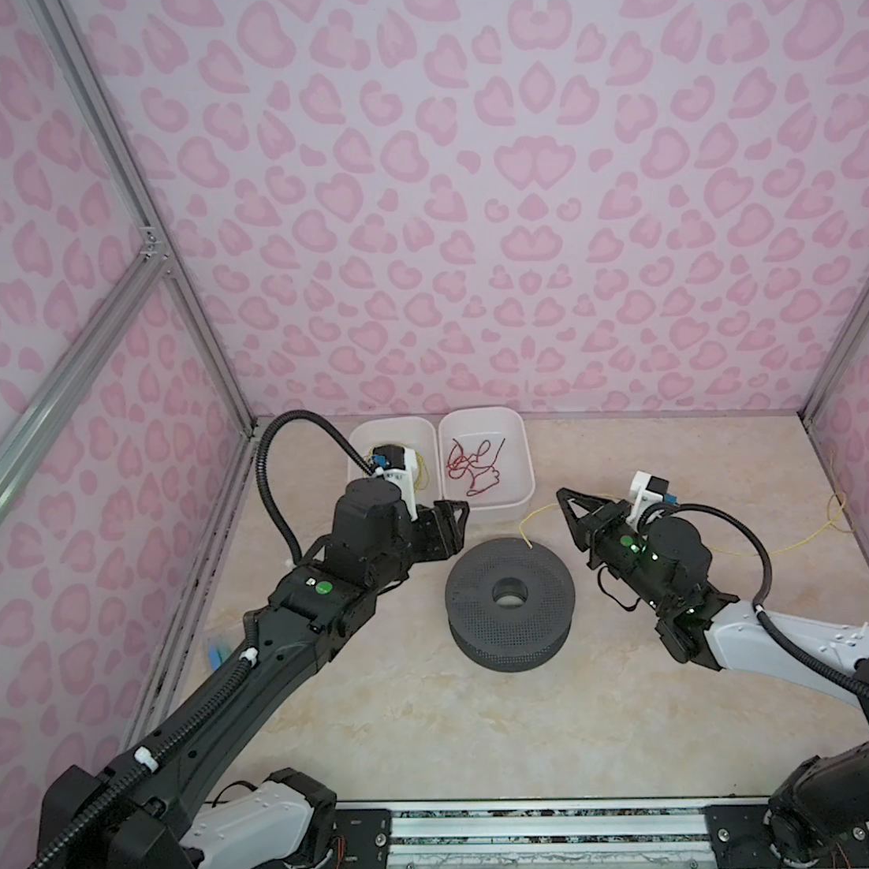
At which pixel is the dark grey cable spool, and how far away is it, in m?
(520, 629), 0.863 m
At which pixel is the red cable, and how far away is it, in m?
(459, 462), 1.144 m
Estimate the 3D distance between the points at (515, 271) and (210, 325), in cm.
56.4
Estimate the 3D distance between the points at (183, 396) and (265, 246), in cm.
30.8
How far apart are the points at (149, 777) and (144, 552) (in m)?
0.622
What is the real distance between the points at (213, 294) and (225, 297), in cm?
1.9
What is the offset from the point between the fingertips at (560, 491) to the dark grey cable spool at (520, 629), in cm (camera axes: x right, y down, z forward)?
-5.4, 20.3, 4.3
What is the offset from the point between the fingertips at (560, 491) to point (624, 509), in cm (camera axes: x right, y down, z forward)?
7.0, 1.8, -8.6
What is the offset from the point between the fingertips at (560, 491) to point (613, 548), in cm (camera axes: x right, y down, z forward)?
5.7, 6.7, -8.6
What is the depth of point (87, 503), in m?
0.802
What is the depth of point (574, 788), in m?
0.794
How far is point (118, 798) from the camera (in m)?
0.397
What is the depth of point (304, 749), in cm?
82.6
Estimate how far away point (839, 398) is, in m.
1.179
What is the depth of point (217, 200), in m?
0.914
